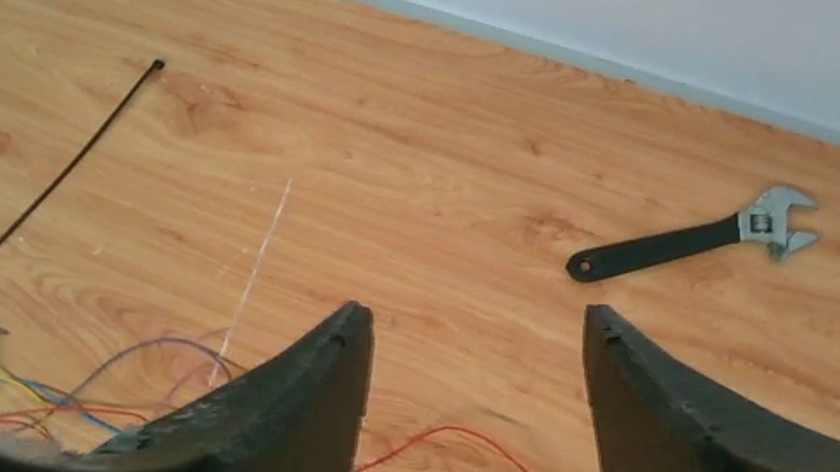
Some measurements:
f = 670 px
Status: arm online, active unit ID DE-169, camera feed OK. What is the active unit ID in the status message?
DE-169

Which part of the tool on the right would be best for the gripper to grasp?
its black handle

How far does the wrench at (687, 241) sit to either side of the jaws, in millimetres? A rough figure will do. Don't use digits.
Right one hundred fifty-eight millimetres.

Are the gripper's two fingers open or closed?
The gripper's fingers are open.

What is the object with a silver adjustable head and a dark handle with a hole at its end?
an adjustable wrench

